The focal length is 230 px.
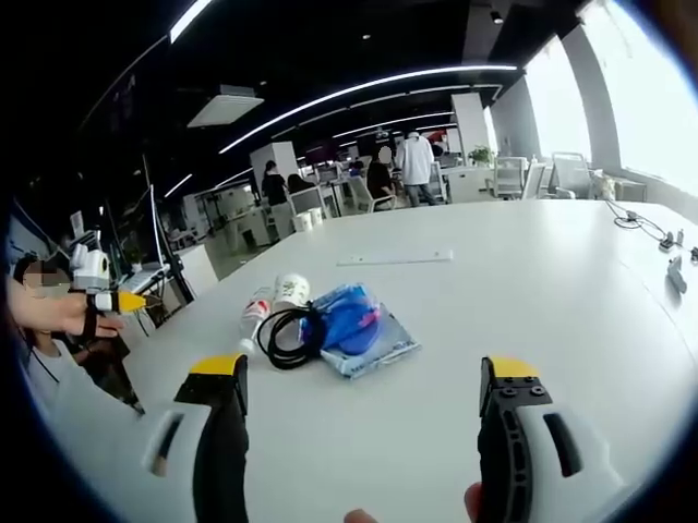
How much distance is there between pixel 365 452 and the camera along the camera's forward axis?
165 millimetres

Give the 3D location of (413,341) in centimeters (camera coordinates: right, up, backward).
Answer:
(6.9, -10.3, -28.3)

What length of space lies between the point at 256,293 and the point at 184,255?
169.3 centimetres

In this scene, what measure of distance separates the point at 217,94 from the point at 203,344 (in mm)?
2947

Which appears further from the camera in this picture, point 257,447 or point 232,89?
point 232,89

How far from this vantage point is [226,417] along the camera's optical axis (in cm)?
6.0

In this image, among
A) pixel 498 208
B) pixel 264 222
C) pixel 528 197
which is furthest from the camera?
pixel 264 222

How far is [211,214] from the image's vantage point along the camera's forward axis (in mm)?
4464

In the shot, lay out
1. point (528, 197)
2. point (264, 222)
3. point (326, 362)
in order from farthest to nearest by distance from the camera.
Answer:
1. point (264, 222)
2. point (528, 197)
3. point (326, 362)

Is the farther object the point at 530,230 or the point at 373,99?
the point at 373,99

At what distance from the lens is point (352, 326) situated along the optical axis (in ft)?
1.085

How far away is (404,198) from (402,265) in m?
2.539

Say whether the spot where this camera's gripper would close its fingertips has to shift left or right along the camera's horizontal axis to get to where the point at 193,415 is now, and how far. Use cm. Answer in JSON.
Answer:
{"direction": "left", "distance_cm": 7.2}

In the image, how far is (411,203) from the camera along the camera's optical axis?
8.962 feet

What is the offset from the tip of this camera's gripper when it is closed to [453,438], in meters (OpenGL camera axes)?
(0.076, -0.111, -0.029)

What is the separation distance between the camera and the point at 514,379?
0.236 ft

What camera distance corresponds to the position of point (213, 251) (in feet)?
13.498

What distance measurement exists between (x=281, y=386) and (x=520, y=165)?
3.338 m

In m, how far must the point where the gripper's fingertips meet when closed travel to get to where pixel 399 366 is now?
0.161

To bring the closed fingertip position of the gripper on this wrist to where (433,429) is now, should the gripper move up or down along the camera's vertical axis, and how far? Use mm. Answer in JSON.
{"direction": "down", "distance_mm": 109}

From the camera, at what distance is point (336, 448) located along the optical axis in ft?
0.569

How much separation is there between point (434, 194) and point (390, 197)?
62.2 cm

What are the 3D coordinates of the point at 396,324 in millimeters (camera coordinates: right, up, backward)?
(52, -90, -326)

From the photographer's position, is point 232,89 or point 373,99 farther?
point 373,99

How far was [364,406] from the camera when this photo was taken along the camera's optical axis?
0.218 meters

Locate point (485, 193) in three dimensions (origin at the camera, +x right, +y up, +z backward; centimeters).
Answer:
(172.4, 96.1, -274.0)

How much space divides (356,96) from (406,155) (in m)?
2.855
